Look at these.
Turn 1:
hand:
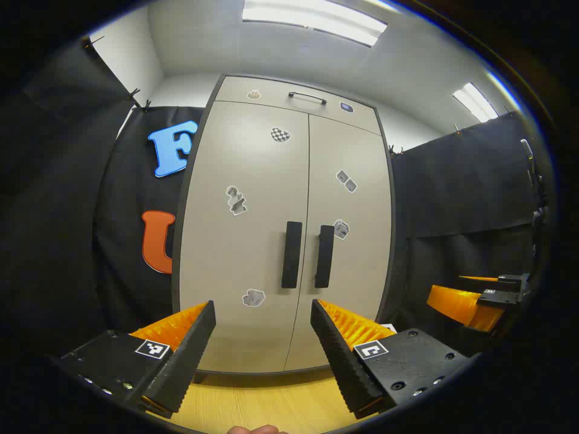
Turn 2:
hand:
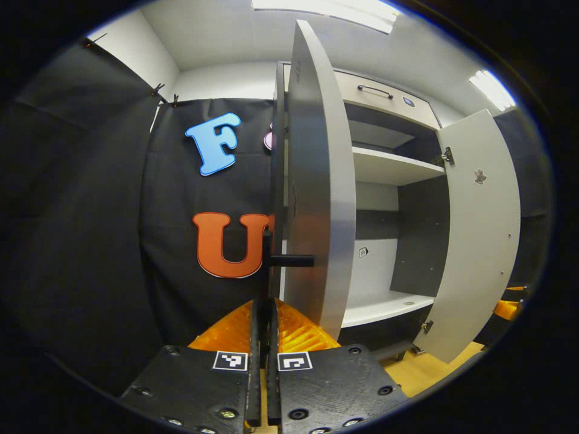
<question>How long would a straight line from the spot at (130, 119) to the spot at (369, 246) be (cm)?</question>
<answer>103.8</answer>
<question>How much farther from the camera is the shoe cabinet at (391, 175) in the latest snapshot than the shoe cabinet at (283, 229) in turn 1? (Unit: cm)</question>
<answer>14.6</answer>
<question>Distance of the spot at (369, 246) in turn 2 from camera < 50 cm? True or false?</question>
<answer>false</answer>
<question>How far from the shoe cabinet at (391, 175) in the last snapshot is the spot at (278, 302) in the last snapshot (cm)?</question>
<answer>54.4</answer>
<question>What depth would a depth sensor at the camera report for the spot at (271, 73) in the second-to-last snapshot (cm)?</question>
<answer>151.7</answer>
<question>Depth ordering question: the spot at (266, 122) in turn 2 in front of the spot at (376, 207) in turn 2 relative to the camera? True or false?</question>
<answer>false</answer>
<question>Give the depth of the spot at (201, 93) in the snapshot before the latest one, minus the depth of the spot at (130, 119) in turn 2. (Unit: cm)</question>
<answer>40.2</answer>
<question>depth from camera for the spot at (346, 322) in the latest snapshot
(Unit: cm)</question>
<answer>37.2</answer>
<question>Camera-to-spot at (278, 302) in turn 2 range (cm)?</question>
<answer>12.6</answer>
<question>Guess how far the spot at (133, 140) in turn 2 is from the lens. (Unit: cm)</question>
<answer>47.9</answer>
